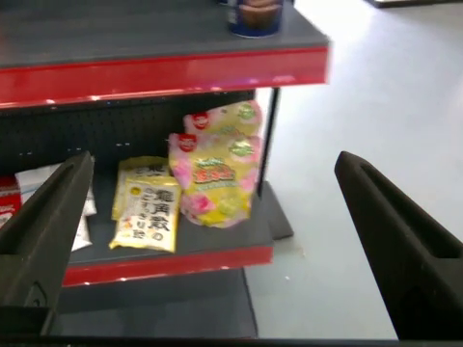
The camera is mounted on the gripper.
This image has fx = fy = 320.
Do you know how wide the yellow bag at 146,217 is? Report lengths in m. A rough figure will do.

0.12 m.

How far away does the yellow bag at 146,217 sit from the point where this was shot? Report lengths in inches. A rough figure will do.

27 in.

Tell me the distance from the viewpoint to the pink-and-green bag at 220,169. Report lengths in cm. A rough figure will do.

62 cm.

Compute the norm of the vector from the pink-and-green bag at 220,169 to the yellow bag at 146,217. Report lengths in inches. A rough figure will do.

8 in.

